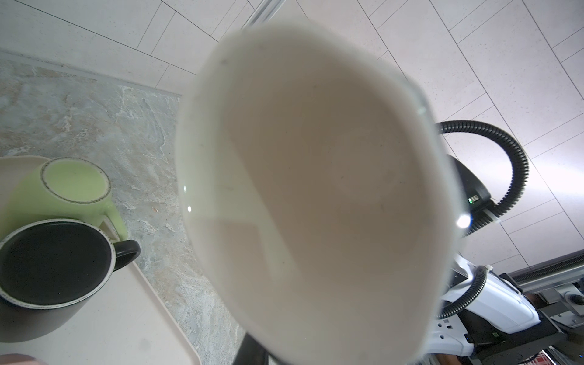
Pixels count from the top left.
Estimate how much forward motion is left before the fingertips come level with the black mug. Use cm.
That'd be 8.4 centimeters.
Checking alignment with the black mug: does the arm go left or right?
Hmm, left.
